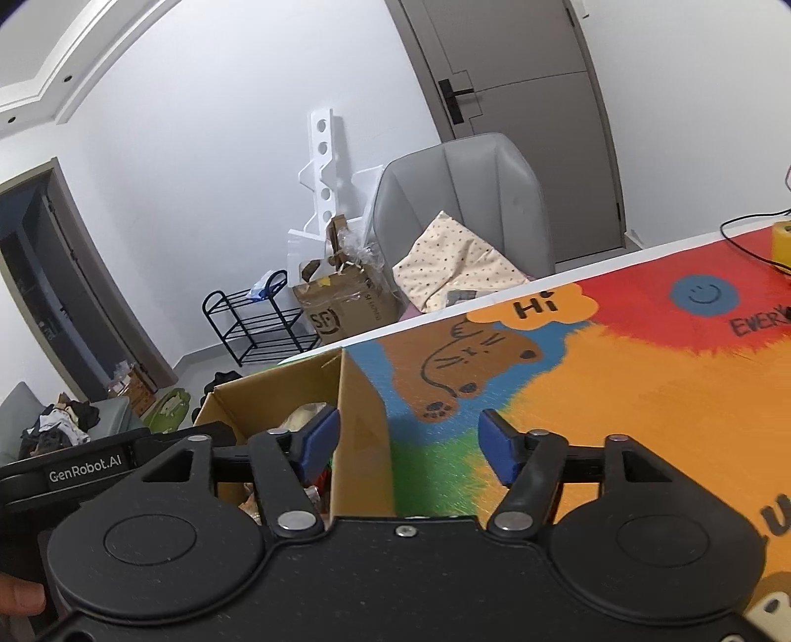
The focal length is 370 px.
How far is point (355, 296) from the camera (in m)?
1.794
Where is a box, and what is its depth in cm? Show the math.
Position in the image: (347, 304)
Edges: (308, 318), (385, 288)
Apparent span = √((385 − 308)² + (318 − 288)²) = 83 px
Actual span ≈ 43.8 cm
Distance from the camera = focal length × actual span ÷ apparent span = 370 × 43.8 ÷ 83 = 195.3 cm
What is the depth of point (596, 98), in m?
1.433
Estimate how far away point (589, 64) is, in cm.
133.3
